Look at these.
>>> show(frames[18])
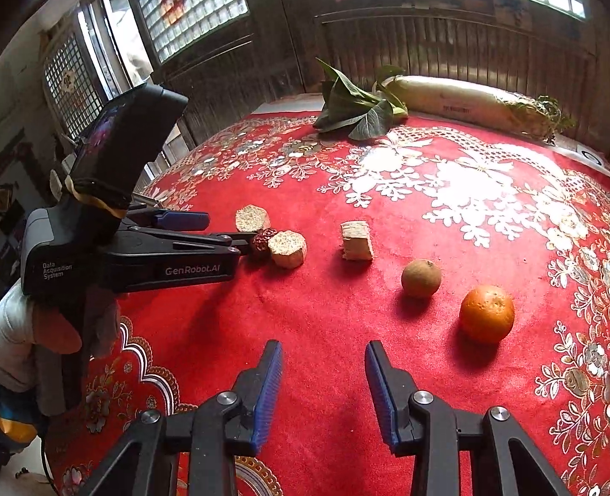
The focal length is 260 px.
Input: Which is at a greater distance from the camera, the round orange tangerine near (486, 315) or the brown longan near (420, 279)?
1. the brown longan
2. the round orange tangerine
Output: 1
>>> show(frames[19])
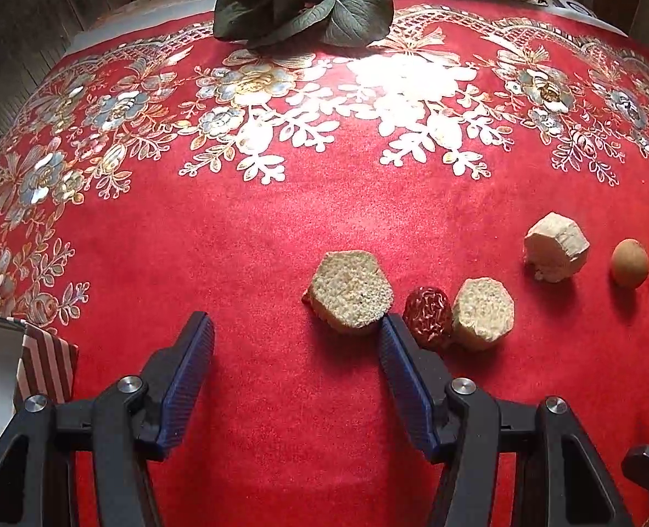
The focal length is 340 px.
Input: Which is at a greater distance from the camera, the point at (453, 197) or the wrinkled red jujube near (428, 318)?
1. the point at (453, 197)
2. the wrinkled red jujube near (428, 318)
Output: 1
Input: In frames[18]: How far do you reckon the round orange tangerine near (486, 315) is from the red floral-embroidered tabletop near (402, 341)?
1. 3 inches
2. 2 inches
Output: 2
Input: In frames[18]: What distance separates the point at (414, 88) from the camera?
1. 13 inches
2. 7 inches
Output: 1
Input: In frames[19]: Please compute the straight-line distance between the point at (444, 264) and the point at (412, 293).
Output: 1 inch
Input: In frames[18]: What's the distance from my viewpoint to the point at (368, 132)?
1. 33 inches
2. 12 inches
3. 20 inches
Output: 2
